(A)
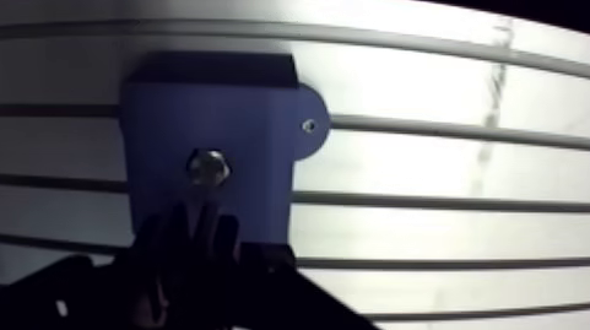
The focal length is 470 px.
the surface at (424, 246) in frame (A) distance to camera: 308 millimeters.
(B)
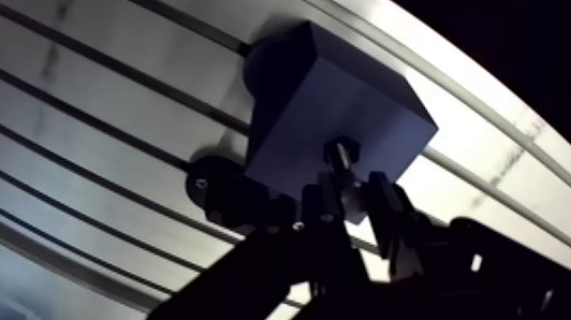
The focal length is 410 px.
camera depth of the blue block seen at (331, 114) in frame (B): 196 millimeters.
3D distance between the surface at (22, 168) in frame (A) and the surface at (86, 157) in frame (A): 50 millimeters.
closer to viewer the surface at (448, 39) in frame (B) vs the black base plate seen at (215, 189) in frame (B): The surface at (448, 39) in frame (B).
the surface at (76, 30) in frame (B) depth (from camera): 238 millimeters.
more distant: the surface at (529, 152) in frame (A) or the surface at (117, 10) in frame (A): The surface at (529, 152) in frame (A).
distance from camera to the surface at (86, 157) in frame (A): 271 millimeters.
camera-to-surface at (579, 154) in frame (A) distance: 282 millimeters.
